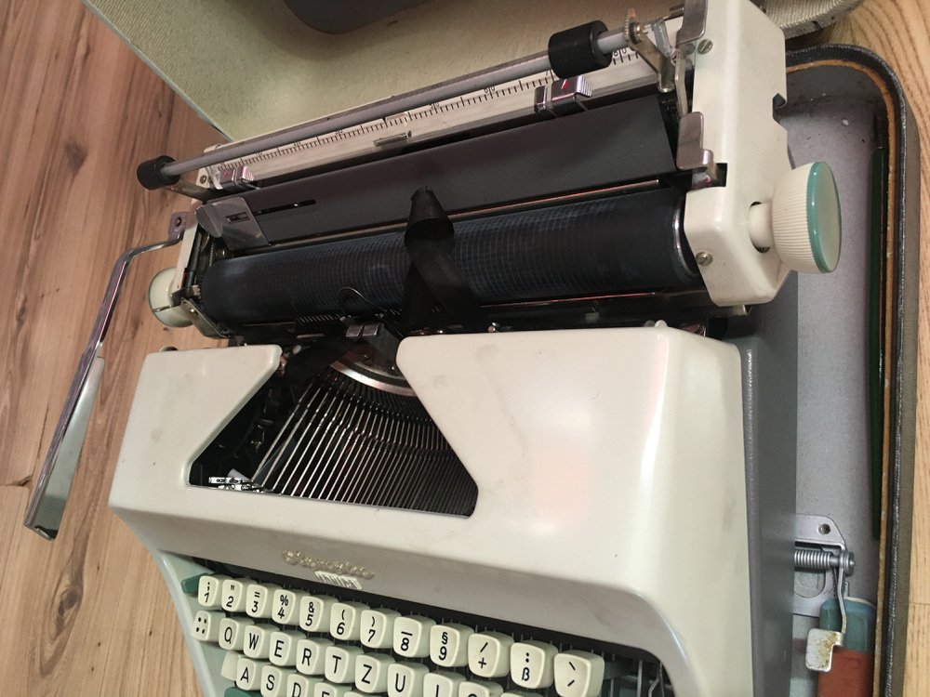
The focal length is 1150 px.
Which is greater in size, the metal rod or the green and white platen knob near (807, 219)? The metal rod is the bigger object.
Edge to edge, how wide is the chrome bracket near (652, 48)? Best guess: 1.3 cm.
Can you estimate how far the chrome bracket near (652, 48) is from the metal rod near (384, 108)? Straight line: 13.4 cm.
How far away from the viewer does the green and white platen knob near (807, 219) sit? Depth: 43.0 cm.
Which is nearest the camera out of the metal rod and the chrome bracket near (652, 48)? The nearer one is the chrome bracket.
